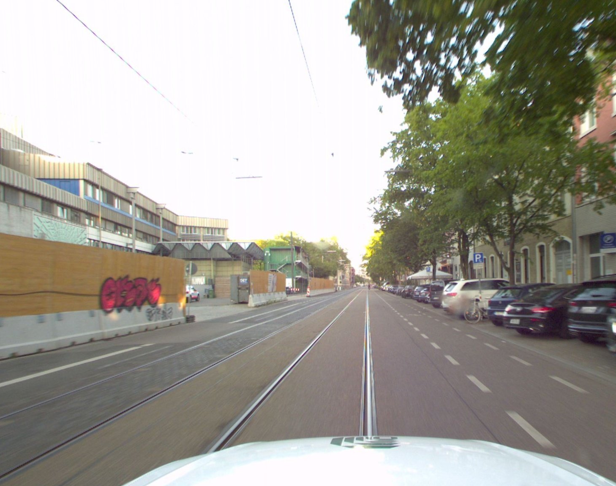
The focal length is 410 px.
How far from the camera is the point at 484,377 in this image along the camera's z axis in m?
6.22

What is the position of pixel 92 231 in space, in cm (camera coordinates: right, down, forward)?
(-2487, -107, 5223)

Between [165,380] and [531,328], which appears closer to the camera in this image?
[165,380]

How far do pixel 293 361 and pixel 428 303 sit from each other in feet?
80.3

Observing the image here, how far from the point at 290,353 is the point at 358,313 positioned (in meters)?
12.9

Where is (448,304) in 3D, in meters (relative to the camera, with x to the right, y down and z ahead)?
(6.12, 2.64, 16.89)

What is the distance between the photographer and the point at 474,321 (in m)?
15.6

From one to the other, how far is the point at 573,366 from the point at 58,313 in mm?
13252

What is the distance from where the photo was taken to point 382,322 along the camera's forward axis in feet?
53.4

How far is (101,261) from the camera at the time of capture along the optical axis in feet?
47.6

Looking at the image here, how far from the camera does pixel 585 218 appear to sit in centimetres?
1822

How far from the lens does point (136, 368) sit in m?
8.36

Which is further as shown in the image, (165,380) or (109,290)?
(109,290)

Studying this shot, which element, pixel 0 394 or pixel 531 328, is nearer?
pixel 0 394

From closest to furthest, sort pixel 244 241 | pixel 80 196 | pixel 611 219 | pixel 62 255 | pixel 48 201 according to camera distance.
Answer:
1. pixel 62 255
2. pixel 611 219
3. pixel 48 201
4. pixel 80 196
5. pixel 244 241

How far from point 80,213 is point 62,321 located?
139 ft

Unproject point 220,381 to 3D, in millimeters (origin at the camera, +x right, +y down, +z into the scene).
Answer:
(-1368, 2218, 6644)

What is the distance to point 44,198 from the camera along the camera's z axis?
43.4m

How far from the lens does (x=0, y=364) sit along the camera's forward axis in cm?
1016

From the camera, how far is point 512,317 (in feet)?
34.8

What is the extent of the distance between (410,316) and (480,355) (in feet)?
37.6

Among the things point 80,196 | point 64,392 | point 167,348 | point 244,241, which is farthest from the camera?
point 244,241

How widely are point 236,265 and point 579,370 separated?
238 feet
